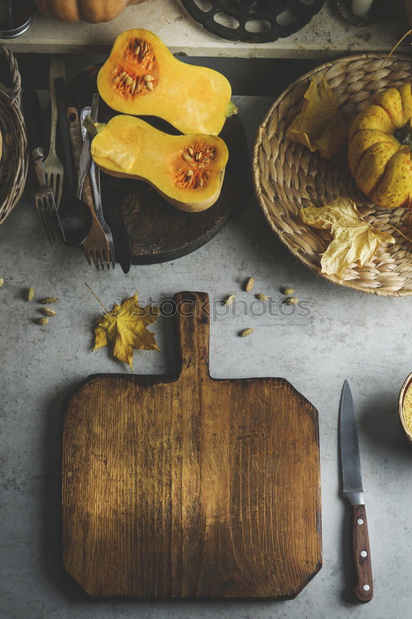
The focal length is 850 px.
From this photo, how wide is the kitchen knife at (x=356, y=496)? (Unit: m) 0.022 m
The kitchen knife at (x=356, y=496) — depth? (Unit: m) 1.014 m
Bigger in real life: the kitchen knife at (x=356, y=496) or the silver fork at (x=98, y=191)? the kitchen knife
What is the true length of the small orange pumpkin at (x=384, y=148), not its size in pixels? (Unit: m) 0.133 m
